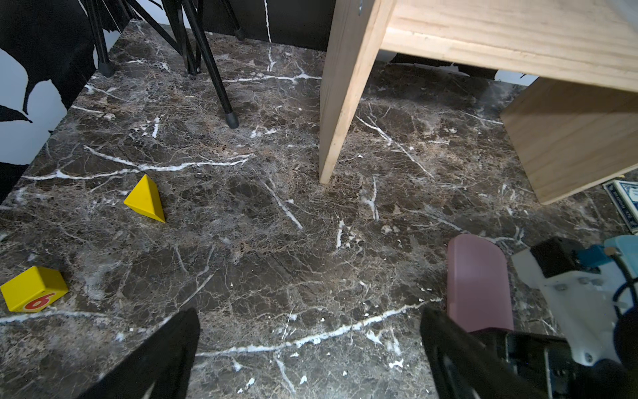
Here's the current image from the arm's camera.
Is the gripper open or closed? The gripper is open, with its two dark fingers spread apart.
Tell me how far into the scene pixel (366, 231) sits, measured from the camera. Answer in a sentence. I'd estimate 31.7 cm.
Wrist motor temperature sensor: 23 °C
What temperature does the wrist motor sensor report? The wrist motor sensor reports 23 °C.
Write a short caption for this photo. Yellow blocks on a dark marbled surface
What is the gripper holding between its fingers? Nothing
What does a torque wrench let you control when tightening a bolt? It lets you control how much turning force is applied to the bolt.
